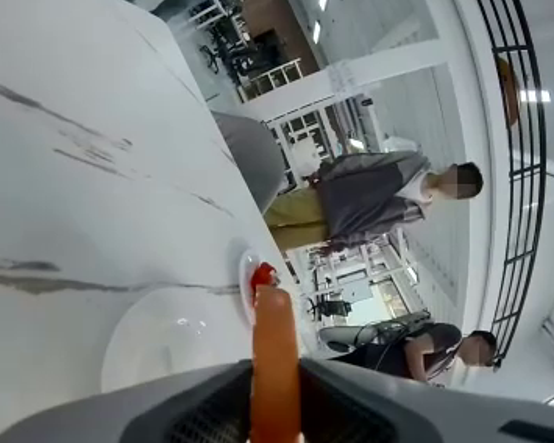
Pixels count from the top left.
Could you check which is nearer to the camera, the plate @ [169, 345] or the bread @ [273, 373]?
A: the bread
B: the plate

A

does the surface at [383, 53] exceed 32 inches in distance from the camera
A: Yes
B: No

A

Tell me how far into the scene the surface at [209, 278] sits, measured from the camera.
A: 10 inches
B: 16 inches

A

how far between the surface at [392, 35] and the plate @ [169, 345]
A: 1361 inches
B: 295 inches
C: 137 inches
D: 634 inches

C

